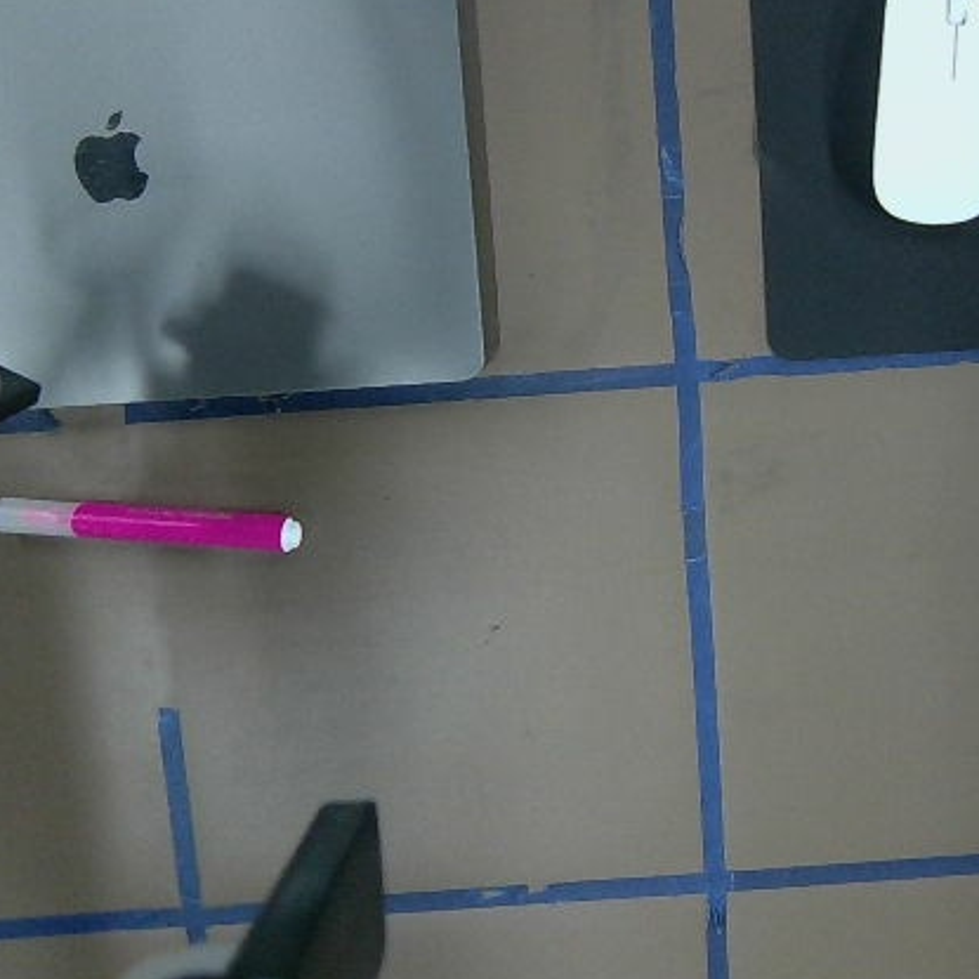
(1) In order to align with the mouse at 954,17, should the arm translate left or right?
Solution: right
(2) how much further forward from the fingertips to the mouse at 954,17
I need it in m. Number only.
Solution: 0.305
